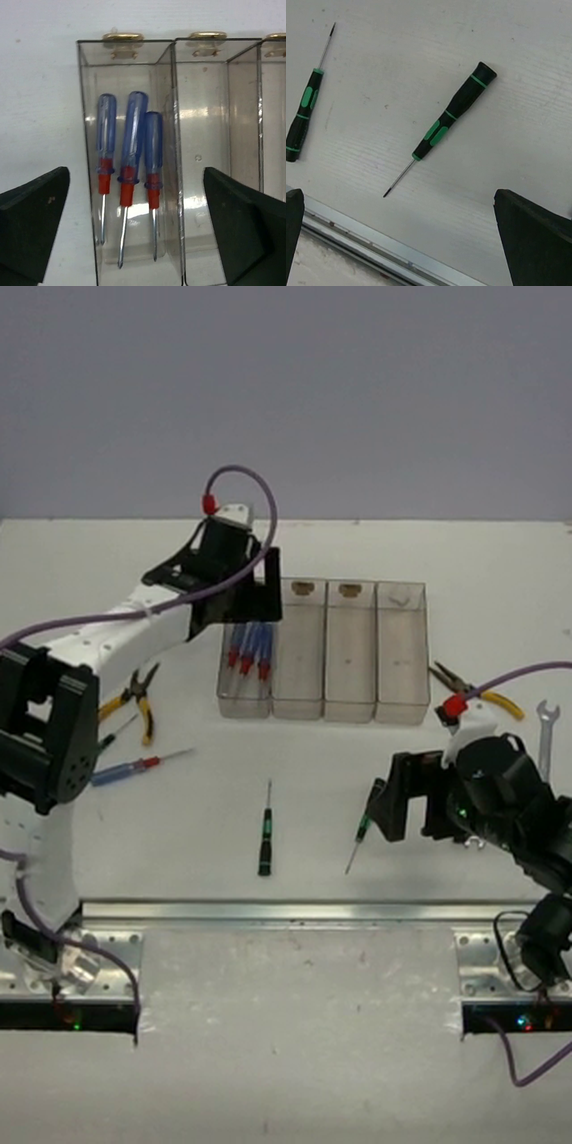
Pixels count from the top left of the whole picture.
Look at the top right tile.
lateral move to align with the metal rail seen at (x=381, y=236):
Left: 16 millimeters.
the metal rail seen at (x=381, y=236) axial distance ahead of gripper:
57 millimeters.
